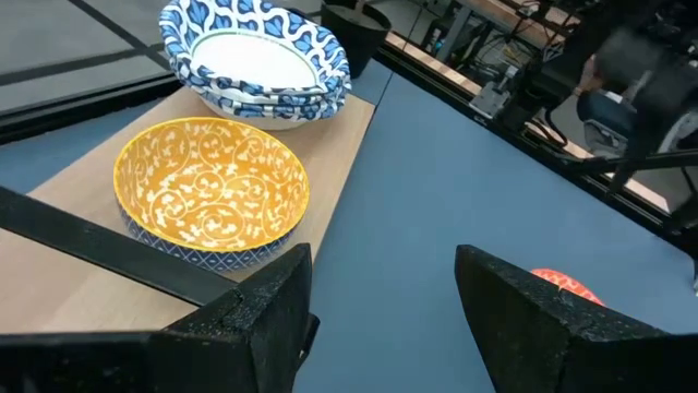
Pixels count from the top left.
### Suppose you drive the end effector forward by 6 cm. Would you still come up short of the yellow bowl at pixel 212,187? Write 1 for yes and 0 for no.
1

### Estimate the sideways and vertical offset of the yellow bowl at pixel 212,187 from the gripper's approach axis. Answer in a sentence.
Move 11.3 cm to the left and 2.4 cm down.

